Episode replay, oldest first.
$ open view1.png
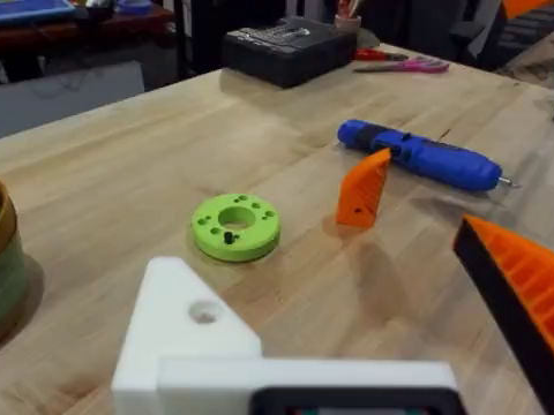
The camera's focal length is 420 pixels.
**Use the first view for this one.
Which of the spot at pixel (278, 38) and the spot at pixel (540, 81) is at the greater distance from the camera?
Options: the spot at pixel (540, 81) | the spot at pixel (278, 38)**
the spot at pixel (540, 81)

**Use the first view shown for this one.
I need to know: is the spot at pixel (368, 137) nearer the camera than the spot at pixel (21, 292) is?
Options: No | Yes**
No

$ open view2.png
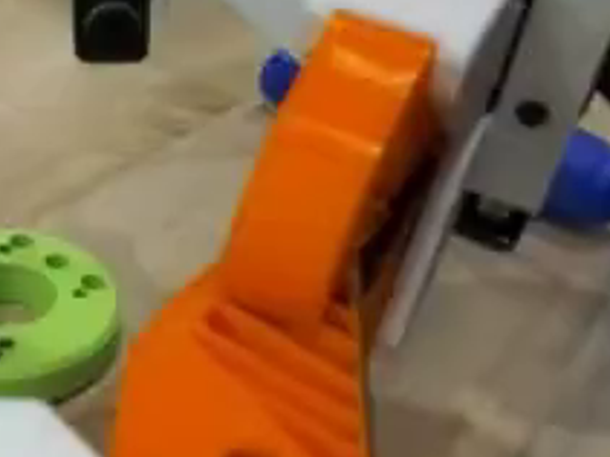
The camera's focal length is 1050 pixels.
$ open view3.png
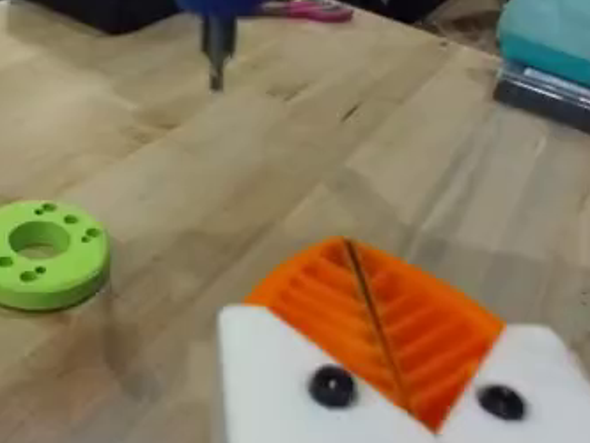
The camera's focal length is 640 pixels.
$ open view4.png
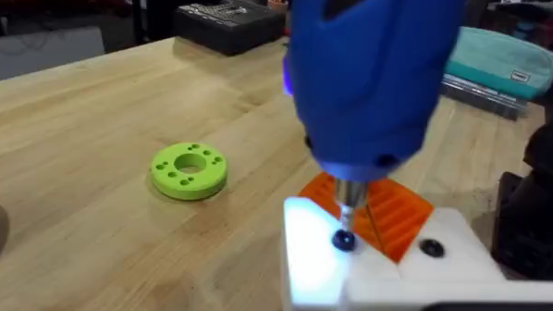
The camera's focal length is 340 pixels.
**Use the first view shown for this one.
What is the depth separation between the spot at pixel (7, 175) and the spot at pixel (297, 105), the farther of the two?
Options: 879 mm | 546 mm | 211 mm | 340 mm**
211 mm

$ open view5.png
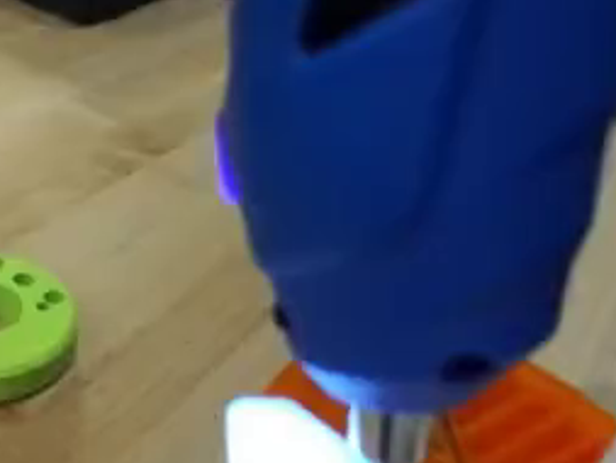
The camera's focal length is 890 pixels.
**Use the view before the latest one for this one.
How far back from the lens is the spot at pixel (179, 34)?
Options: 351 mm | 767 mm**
767 mm

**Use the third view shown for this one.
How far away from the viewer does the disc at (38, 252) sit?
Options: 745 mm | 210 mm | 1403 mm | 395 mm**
395 mm

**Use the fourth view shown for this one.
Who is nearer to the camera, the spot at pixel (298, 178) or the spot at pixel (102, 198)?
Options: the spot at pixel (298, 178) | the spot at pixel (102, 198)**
the spot at pixel (102, 198)

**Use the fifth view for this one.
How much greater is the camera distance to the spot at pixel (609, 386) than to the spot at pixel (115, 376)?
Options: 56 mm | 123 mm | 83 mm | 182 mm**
83 mm

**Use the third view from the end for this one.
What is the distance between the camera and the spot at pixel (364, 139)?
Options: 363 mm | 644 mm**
644 mm

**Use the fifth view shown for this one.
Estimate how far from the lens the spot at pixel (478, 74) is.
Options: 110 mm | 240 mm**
110 mm

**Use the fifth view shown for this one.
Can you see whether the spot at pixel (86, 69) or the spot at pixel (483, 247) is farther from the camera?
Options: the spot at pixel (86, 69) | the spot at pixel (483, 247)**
the spot at pixel (86, 69)

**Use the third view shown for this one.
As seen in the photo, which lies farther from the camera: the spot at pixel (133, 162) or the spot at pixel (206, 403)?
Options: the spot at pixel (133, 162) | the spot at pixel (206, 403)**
the spot at pixel (133, 162)

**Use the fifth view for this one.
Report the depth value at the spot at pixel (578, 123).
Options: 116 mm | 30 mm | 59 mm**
116 mm

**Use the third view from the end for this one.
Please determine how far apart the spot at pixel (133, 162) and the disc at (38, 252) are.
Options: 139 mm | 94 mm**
139 mm

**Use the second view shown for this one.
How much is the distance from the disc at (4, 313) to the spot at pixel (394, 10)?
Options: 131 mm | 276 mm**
276 mm

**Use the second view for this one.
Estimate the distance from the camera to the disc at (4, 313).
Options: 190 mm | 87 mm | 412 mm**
412 mm

